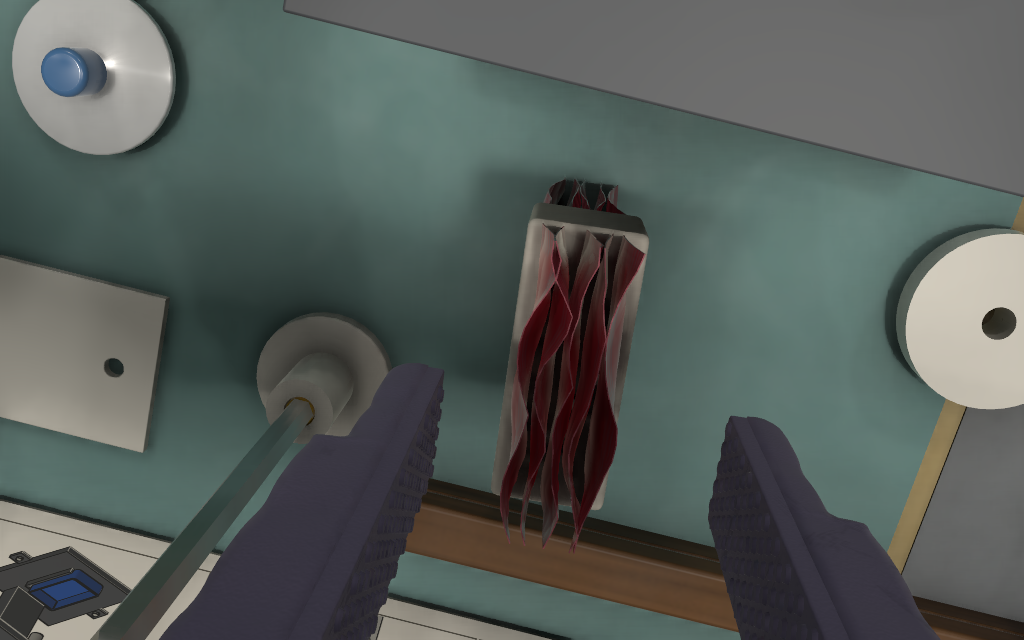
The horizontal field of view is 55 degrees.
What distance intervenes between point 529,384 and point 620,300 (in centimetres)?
4.2

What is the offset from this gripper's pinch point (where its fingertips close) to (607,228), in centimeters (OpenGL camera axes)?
(0.9, 4.8, -3.1)

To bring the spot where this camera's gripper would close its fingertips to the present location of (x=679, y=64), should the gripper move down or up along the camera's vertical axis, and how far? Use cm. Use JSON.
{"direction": "up", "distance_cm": 7.2}

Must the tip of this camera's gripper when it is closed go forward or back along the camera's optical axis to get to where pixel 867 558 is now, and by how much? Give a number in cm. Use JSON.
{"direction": "back", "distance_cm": 6.2}

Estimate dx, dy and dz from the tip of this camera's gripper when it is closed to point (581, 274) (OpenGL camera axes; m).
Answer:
(0.002, 0.037, -0.020)

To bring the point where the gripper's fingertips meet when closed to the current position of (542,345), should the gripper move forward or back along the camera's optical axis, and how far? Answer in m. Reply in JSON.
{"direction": "forward", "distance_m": 0.038}

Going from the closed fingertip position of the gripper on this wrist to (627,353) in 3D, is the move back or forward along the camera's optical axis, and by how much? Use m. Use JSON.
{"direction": "forward", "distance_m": 0.037}

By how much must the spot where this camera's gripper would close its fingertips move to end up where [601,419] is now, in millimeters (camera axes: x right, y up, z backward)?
(8, 2, -28)

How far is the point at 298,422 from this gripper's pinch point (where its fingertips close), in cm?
12.6

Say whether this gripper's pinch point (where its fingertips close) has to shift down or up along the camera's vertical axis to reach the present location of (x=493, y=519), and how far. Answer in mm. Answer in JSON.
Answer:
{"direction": "down", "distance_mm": 43}

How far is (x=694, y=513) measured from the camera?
1.168 ft

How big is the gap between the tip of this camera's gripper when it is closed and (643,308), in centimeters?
13.9

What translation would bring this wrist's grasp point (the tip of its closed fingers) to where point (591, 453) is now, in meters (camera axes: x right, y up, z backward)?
(0.006, -0.007, -0.036)

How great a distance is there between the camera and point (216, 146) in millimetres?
333

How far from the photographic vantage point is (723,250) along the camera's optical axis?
0.33 meters

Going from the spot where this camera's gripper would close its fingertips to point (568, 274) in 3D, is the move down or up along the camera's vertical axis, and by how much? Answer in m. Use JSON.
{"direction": "up", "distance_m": 0.037}

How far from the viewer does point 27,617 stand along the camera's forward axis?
0.34 metres

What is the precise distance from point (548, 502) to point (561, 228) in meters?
0.07

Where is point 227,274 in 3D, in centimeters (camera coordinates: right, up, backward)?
(-10.0, 1.6, -34.5)

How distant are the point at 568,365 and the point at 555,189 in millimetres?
109
